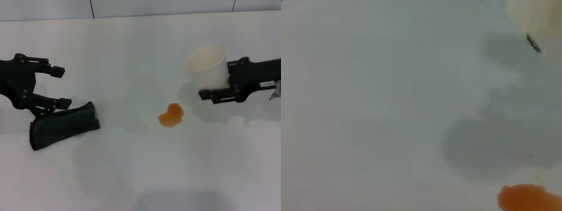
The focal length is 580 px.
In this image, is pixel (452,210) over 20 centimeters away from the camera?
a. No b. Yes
b
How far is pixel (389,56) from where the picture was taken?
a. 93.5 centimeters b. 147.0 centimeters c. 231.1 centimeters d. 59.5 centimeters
d
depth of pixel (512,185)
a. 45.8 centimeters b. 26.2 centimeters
a
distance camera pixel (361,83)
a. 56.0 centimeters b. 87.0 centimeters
a
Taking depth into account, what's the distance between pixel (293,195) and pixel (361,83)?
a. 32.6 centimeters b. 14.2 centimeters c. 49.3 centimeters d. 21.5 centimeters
b
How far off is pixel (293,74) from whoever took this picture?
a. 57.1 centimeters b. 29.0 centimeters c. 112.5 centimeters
a
